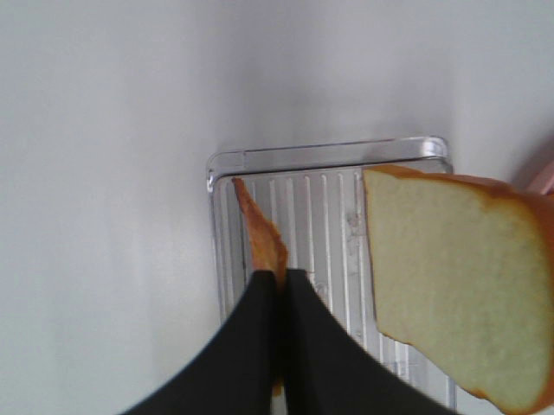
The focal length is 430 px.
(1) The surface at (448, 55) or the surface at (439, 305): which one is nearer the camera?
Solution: The surface at (439, 305).
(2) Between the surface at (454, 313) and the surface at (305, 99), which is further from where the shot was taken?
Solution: The surface at (305, 99).
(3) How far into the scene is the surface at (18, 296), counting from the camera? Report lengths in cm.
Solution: ~26.1 centimetres.
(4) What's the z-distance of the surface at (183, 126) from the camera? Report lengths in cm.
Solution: ~26.3 centimetres.
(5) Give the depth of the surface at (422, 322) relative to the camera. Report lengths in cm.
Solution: ~23.2 centimetres.
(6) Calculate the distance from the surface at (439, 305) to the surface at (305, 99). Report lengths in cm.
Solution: ~14.2 centimetres.
